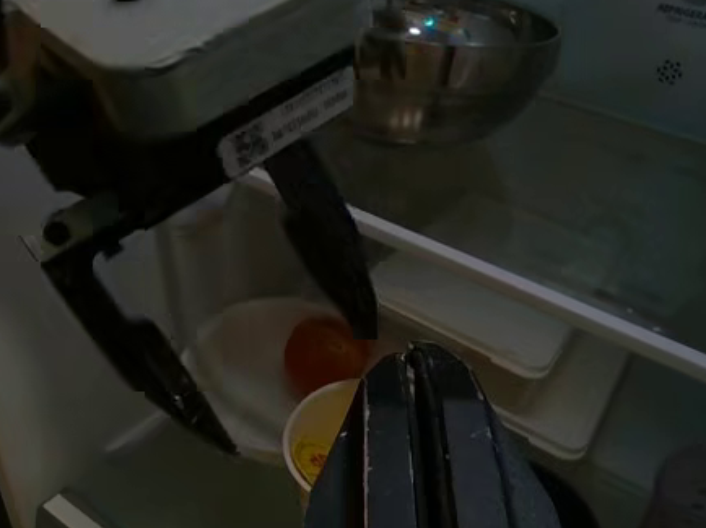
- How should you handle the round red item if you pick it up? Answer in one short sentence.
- Grip it gently so that it doesn't get bruised or squashed.
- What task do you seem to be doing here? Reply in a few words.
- Reaching for items in a fridge
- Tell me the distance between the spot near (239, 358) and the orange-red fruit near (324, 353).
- The segment joining the spot near (239, 358) and the orange-red fruit near (324, 353) has a length of 6 cm.
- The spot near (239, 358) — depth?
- Along the camera's viewing axis, the spot near (239, 358) is 48 cm out.
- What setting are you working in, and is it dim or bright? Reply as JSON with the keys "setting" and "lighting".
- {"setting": "inside of a refrigerator", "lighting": "dim"}
